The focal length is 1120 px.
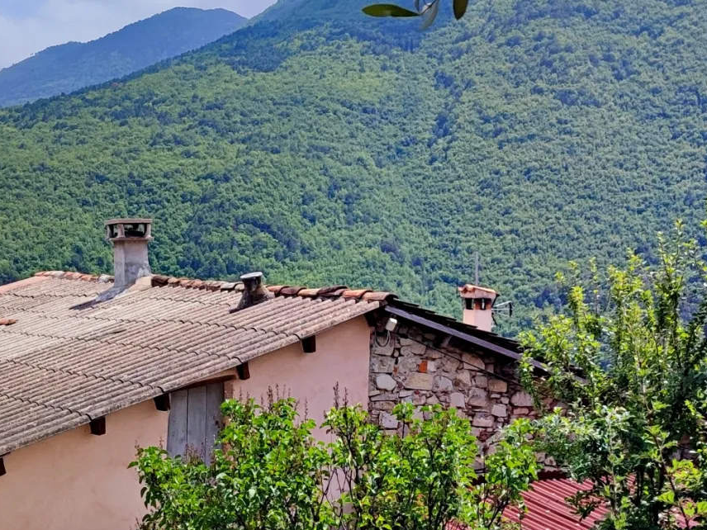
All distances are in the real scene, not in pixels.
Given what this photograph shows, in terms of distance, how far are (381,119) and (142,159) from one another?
473 inches

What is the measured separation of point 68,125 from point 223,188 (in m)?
8.41

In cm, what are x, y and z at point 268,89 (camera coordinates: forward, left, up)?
(4750, 362, 735)

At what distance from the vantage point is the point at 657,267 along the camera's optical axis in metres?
8.62

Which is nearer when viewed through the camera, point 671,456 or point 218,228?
point 671,456

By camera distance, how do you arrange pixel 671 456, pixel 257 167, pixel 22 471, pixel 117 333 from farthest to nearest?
pixel 257 167
pixel 117 333
pixel 22 471
pixel 671 456

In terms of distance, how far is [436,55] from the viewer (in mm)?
51378

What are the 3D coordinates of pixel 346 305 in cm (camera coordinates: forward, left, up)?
(1234, 9, -46)

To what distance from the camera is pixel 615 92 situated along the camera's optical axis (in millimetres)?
45645

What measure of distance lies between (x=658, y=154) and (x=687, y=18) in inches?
495

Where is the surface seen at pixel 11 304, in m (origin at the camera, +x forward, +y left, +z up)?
(18.63, 5.83, -0.67)

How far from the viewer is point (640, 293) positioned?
807cm

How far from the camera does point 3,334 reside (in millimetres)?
15395

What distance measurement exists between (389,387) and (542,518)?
7.69 ft

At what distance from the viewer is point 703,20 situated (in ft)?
164

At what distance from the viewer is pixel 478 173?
41045 millimetres

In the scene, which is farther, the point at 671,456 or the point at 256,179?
the point at 256,179

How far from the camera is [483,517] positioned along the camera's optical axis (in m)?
6.95

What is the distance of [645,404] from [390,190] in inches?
1299

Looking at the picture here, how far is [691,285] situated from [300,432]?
124 inches

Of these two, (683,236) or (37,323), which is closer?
(683,236)

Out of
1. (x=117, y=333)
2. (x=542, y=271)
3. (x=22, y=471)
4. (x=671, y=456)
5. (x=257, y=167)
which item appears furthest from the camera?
(x=257, y=167)

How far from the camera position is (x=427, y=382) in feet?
42.0
